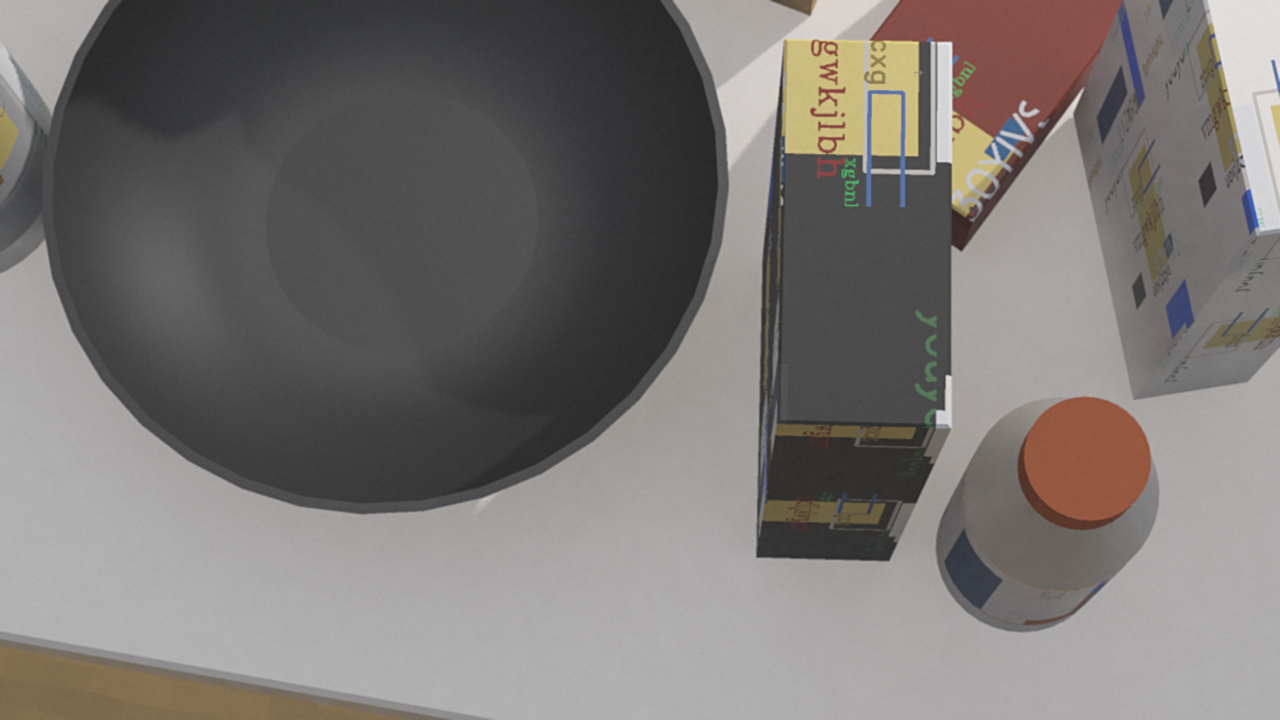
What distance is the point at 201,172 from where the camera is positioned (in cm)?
73.4

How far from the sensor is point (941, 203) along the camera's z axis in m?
0.554

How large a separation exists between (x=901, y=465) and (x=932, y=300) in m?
0.050

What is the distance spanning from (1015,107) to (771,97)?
77 millimetres

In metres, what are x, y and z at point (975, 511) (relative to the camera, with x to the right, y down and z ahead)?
(0.084, 0.038, 0.625)

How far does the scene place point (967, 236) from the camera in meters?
0.718

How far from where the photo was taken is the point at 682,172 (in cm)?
71.0

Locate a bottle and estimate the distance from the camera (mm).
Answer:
[1047,512], 593 mm

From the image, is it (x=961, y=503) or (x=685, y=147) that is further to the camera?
(x=685, y=147)

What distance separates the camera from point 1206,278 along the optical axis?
61.5cm

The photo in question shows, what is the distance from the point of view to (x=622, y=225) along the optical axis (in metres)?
0.724

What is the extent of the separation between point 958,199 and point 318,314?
188mm

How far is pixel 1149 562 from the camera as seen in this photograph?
2.330 ft

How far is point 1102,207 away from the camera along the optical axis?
2.369ft

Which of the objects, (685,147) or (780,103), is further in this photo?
(685,147)

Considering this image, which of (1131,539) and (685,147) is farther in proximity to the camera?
(685,147)

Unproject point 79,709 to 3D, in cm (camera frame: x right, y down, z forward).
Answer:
(-30.7, 19.1, 136.3)

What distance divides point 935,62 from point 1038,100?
0.157 m
